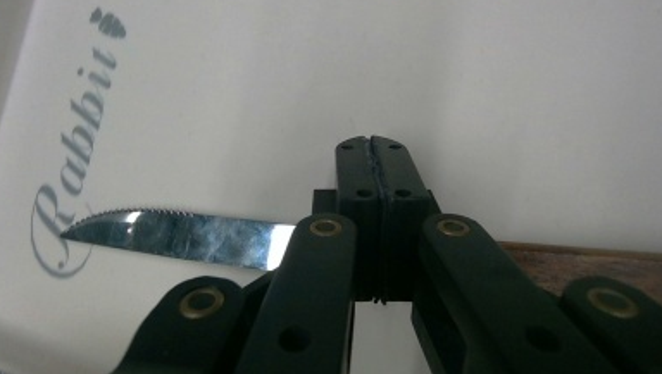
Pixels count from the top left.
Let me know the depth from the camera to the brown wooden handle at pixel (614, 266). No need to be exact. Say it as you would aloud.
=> eight centimetres
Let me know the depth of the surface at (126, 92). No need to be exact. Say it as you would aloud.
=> fourteen centimetres
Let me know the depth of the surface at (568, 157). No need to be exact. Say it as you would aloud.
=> ten centimetres
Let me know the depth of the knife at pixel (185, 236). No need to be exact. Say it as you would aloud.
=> thirteen centimetres
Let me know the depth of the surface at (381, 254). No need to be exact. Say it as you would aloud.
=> eight centimetres
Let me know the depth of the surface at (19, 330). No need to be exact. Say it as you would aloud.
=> fourteen centimetres
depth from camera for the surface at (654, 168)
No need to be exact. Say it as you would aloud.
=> nine centimetres
